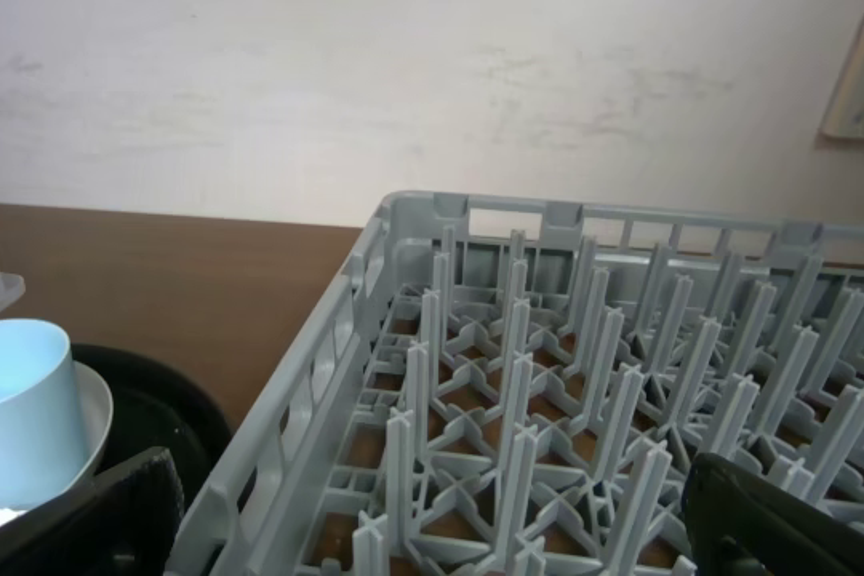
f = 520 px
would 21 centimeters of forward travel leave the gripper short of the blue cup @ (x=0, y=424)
No.
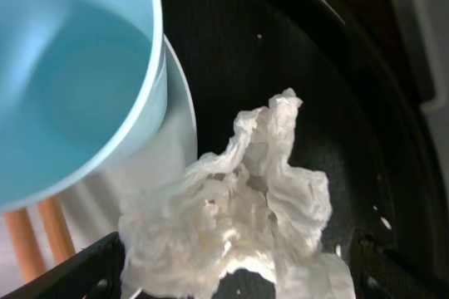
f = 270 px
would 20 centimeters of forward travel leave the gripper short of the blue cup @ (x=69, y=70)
No.
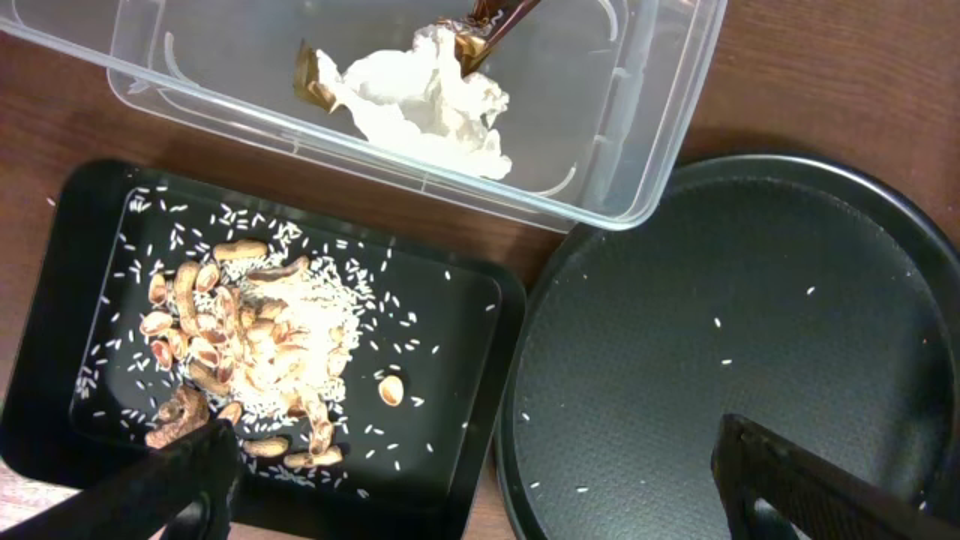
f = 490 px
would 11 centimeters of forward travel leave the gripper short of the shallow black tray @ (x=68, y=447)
Yes.
